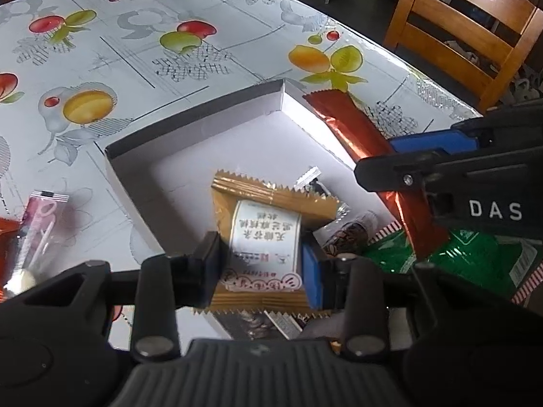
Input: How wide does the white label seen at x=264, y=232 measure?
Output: 2.9 centimeters.
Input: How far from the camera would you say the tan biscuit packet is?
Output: 15.1 centimeters.
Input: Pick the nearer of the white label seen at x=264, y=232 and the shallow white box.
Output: The white label.
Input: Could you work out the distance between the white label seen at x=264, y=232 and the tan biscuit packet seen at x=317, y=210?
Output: 2.5 centimeters.
